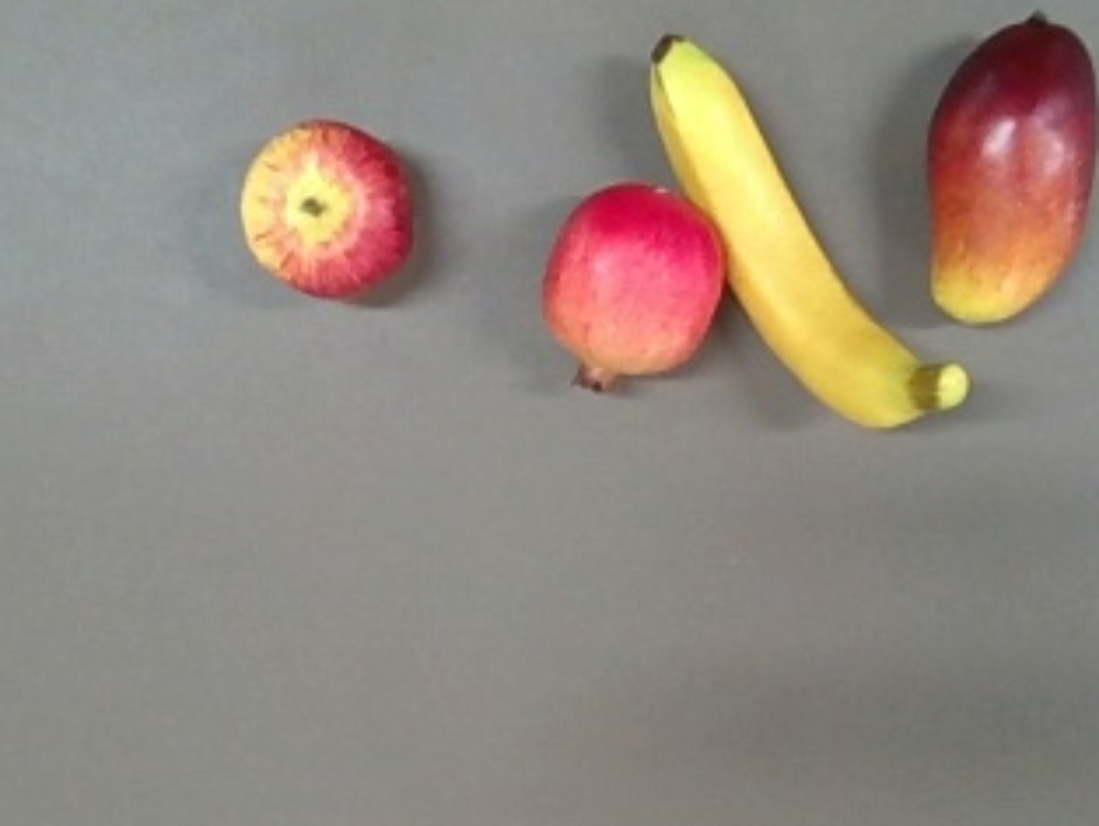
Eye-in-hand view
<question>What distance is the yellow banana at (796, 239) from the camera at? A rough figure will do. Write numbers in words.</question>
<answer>Fifty-seven centimetres</answer>
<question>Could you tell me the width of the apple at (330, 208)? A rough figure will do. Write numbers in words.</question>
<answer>Seven centimetres</answer>
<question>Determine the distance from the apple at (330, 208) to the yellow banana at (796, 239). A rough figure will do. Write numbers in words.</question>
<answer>Nineteen centimetres</answer>
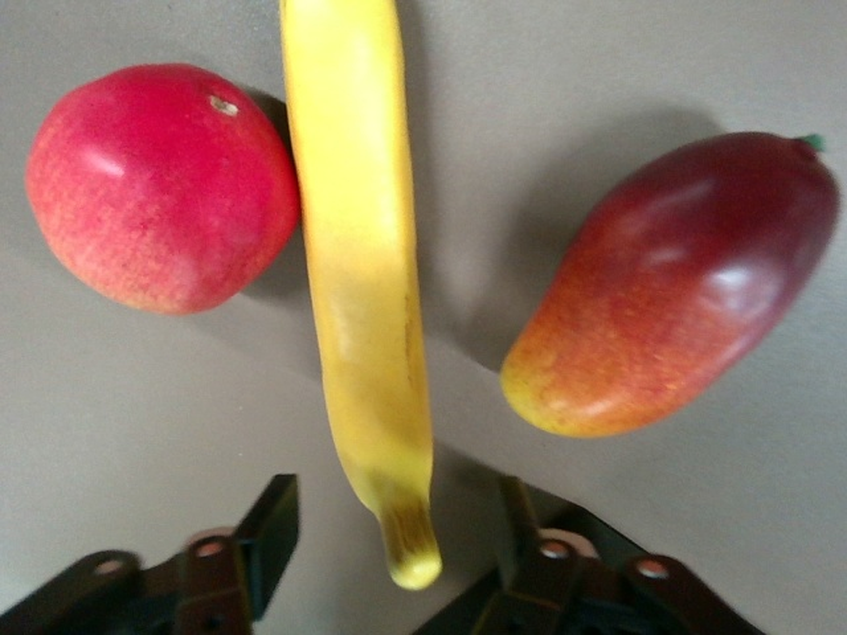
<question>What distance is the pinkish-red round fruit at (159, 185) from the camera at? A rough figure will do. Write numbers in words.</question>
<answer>Fourteen centimetres</answer>
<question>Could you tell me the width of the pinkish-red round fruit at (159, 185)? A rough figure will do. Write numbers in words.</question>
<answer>Eight centimetres</answer>
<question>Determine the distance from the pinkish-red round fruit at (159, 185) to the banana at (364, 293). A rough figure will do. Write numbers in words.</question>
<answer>Seven centimetres</answer>
